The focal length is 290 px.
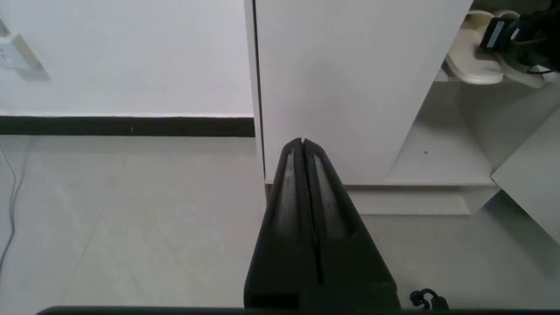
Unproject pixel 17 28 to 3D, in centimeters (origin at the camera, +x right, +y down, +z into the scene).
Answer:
(-56.4, -28.7, 61.5)

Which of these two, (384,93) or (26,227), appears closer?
(384,93)

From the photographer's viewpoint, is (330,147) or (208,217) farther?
(208,217)

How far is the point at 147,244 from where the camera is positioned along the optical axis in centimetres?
65.2

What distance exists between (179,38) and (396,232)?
2.199ft

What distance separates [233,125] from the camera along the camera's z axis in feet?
2.65

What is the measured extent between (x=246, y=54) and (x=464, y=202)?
646mm

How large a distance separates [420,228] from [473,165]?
19.0cm

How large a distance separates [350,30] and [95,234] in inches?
27.37

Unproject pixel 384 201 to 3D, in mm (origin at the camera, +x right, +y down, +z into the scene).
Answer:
(267, 103, 702)

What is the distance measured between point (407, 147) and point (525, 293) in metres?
0.39

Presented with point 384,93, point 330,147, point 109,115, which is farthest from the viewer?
point 109,115

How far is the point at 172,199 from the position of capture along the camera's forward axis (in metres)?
0.72

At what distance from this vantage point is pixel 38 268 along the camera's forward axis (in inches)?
24.43

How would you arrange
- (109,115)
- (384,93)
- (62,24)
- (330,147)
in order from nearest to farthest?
1. (384,93)
2. (330,147)
3. (62,24)
4. (109,115)

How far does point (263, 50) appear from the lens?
363mm

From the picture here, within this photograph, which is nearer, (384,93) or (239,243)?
(384,93)

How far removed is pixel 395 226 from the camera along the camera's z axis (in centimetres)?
68.1

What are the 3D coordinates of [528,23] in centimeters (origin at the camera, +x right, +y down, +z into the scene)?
(32.3, -17.5, 35.7)

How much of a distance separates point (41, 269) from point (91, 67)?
474 millimetres

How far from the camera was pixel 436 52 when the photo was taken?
35.8 cm

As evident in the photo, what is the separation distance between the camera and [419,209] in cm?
70.0

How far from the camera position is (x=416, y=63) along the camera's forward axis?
14.58 inches
